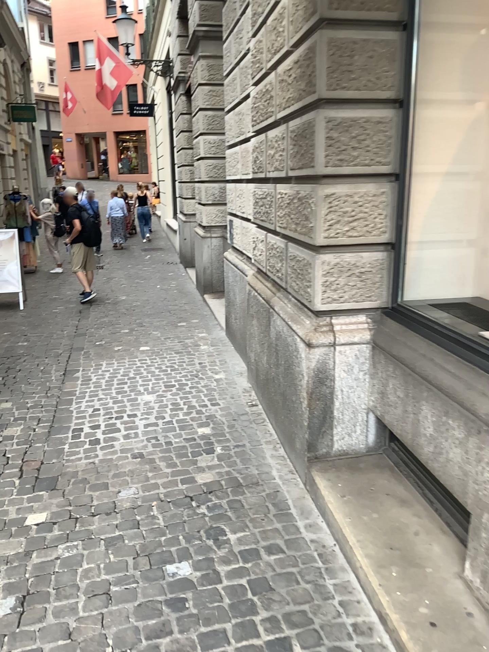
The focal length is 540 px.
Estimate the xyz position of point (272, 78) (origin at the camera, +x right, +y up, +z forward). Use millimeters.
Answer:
(165, 1358, 3062)

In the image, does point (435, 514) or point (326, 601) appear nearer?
point (326, 601)

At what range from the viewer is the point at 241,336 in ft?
14.8

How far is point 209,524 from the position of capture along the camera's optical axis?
98.1 inches

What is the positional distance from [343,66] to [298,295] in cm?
114

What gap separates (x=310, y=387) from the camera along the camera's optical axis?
9.12ft

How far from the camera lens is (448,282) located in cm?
278

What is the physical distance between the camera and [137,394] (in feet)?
13.6

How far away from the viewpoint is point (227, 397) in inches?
160

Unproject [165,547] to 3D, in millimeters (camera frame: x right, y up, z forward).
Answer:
(-335, -984, 2328)

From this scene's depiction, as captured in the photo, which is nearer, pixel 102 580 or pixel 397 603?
pixel 397 603

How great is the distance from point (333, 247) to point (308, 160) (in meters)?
0.48

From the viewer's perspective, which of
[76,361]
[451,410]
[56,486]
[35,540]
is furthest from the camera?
[76,361]

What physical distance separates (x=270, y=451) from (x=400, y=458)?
2.89ft

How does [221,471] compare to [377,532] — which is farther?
[221,471]

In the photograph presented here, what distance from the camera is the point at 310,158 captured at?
266cm

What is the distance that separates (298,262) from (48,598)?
1.90 m

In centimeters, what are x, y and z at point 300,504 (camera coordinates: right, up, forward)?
(28, -90, 262)

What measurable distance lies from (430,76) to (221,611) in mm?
2436

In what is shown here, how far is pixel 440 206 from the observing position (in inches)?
106

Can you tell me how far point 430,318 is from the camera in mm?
2379

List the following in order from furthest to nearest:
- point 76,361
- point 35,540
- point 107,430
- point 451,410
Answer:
point 76,361 → point 107,430 → point 35,540 → point 451,410

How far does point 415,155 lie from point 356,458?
1516 millimetres
